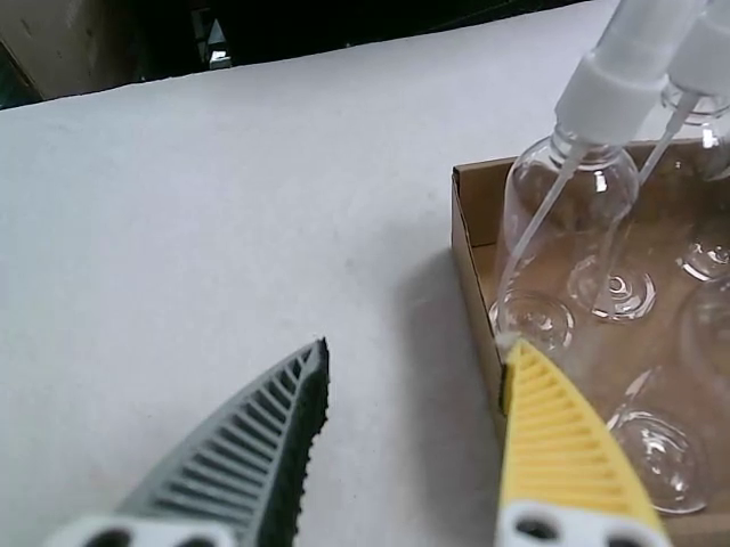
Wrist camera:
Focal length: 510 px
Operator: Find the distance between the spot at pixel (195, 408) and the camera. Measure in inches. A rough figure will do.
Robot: 9 inches
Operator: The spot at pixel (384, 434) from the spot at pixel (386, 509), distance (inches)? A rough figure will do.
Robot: 1 inch
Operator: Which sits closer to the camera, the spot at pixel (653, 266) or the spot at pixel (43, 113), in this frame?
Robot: The spot at pixel (653, 266)
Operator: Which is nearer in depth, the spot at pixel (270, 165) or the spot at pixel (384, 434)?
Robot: The spot at pixel (384, 434)
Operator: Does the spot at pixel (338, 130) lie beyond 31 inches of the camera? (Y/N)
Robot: N
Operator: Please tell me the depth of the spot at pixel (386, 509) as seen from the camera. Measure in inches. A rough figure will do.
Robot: 7 inches
